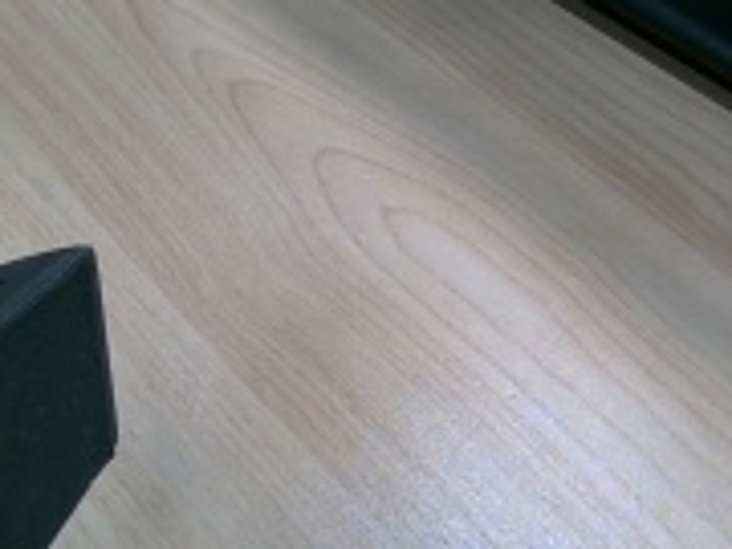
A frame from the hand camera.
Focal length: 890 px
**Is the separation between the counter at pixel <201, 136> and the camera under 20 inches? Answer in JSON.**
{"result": true}

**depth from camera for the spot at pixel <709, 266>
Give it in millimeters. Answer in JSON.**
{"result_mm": 248}

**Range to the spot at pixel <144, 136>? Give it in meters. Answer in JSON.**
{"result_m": 0.27}

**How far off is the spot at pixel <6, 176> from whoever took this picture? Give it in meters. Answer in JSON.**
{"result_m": 0.25}

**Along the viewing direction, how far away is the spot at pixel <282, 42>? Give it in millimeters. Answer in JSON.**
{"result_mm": 305}

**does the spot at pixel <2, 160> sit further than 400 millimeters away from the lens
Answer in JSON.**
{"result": false}

